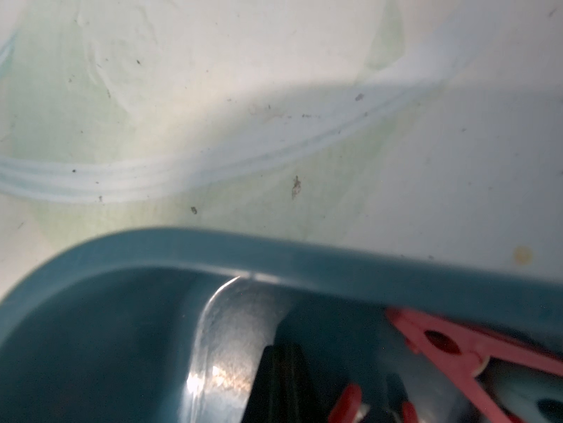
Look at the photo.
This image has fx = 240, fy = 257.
### Depth reading at point 186,375?
approximately 10.4 cm

### Kindly provide the distance between point 459,391 and the red clip at 349,403.
approximately 4.0 cm

### Distance of point 459,391 from the lens?
approximately 8.6 cm

### Depth reading at the red clip at 349,403?
approximately 9.0 cm

### Can you tell how far point 548,215 is from the camera?
approximately 8.7 cm

### Could you estimate how far point 472,89 is from the camera?
approximately 9.3 cm

